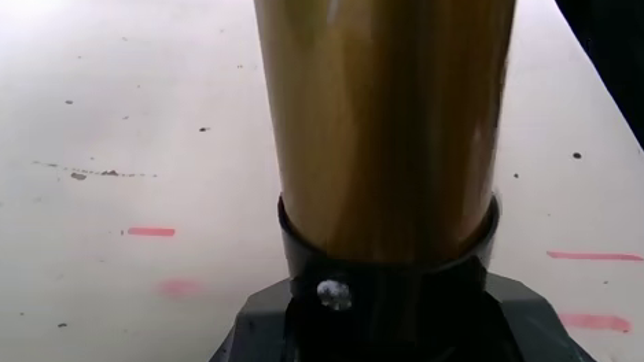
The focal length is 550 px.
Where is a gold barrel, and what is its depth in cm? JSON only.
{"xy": [398, 154], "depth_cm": 5.8}
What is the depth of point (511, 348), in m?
0.069
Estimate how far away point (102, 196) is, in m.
0.137
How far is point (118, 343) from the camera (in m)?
0.106
